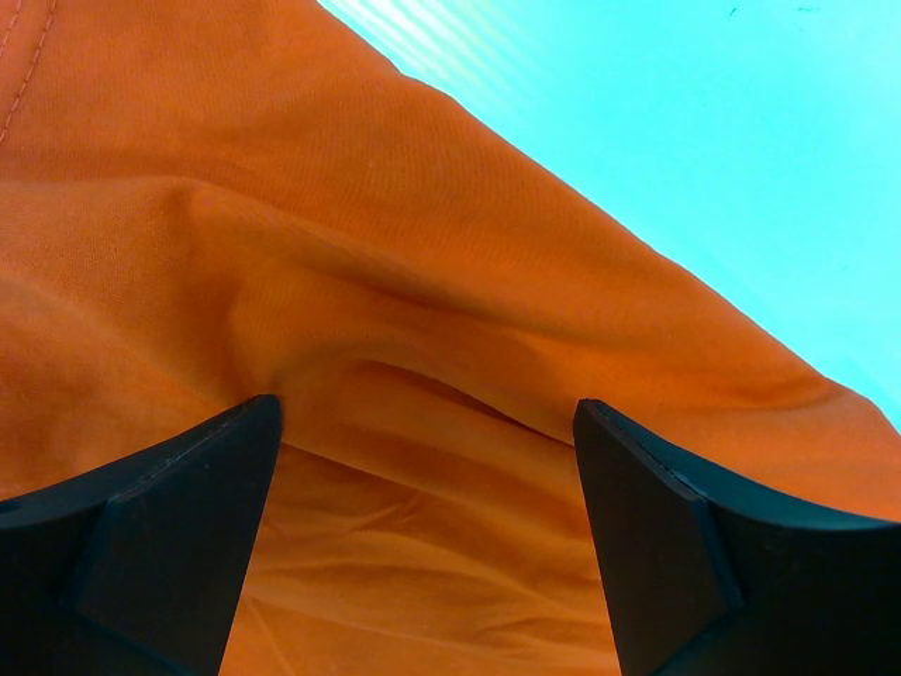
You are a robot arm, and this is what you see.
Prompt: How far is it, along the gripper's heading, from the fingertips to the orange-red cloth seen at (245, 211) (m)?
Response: Something like 0.037 meters.

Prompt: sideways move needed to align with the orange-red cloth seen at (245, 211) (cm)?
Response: For the orange-red cloth seen at (245, 211): 4.7 centimeters left.

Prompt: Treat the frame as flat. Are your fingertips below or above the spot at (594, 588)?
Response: The fingertips appear above the spot at (594, 588) in the frame.

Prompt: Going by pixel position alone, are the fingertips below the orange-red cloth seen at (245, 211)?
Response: Yes.

